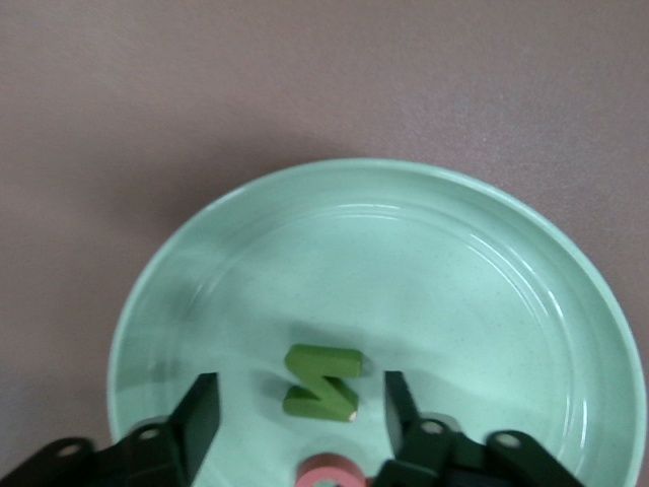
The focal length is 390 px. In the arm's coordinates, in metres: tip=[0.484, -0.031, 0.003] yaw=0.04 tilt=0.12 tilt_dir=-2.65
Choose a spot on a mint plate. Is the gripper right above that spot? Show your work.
Mint plate: at (487, 294)
Going straight down, the gripper lands at: (300, 388)
Offset right in the picture: about 0.075 m
Offset up in the picture: about 0.040 m
Picture right, in the arm's axes = (cos(yaw), sin(yaw)) = (cos(0.04), sin(0.04)) = (0.999, 0.040)
Picture up, in the arm's axes = (-sin(yaw), cos(yaw)) = (-0.040, 0.999)
Move = offset right * picture right + offset up * picture up = 0.075 * (0.999, 0.040) + 0.040 * (-0.040, 0.999) = (0.073, 0.043) m
New position = tip + move = (0.484, -0.031) + (0.073, 0.043) = (0.557, 0.012) m
Length of the move = sqrt(0.073^2 + 0.043^2) = 0.085 m
Lined up (within 0.02 m)? 0.085 >= 0.02, so no
